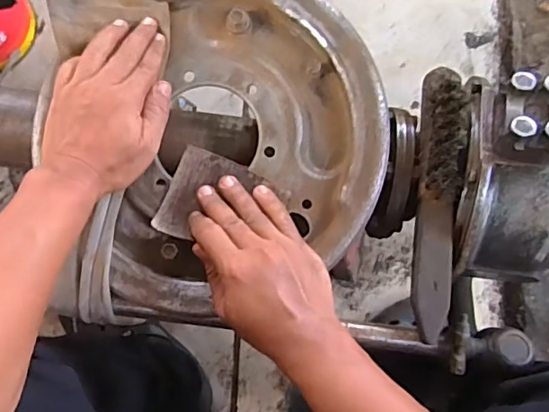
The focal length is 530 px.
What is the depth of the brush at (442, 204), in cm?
45.3
